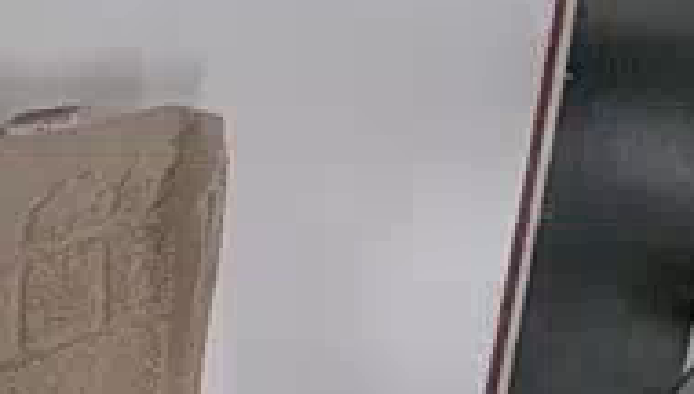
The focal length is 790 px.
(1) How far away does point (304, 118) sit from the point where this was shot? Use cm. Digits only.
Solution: 31.5
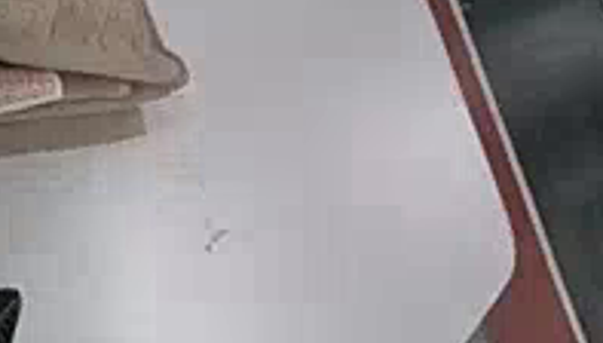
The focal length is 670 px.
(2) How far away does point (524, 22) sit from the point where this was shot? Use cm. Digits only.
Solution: 396.7
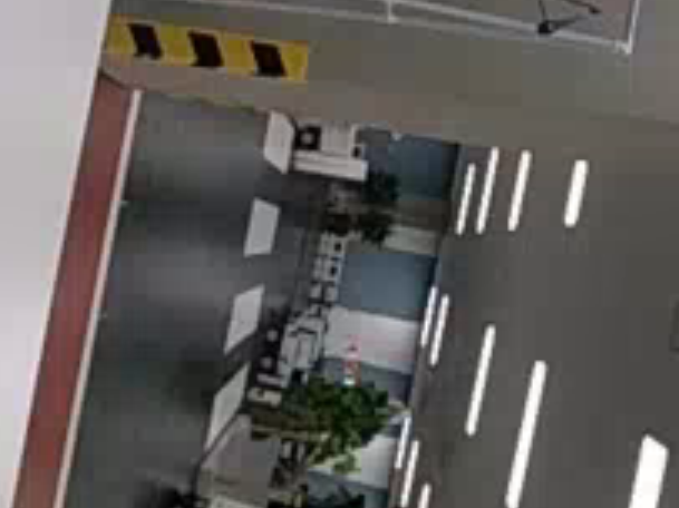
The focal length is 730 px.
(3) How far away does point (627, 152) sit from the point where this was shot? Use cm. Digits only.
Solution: 246.3
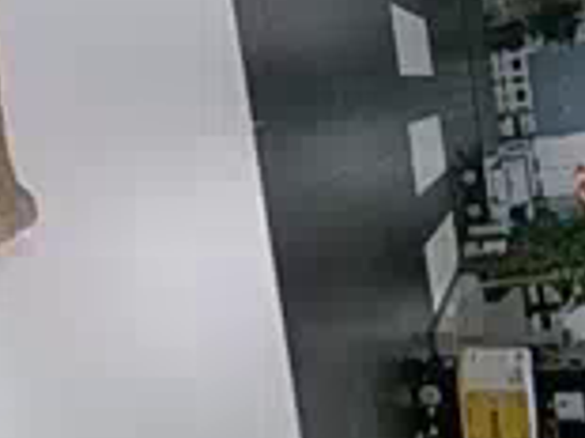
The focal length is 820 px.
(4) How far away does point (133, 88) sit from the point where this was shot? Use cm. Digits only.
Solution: 41.1
